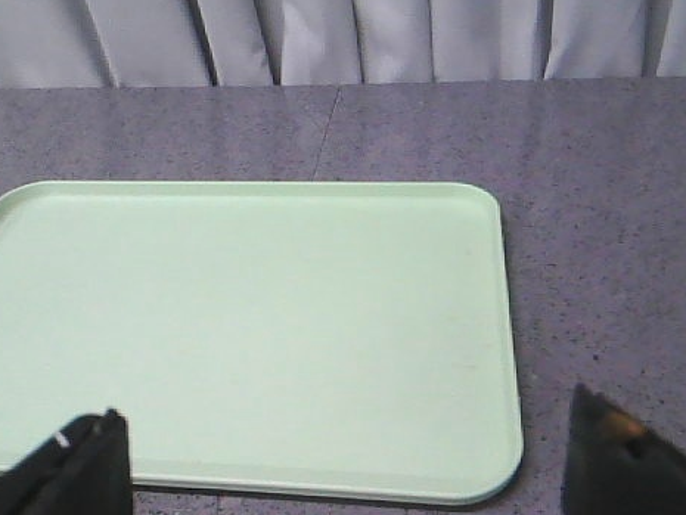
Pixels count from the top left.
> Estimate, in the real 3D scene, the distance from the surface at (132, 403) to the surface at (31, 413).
About 2.1 inches
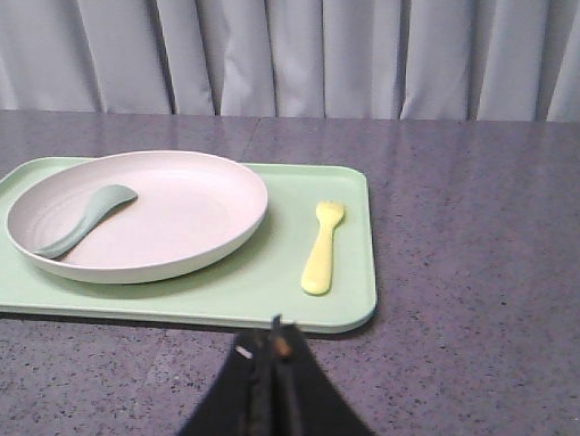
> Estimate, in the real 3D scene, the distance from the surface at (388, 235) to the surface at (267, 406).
About 16.7 inches
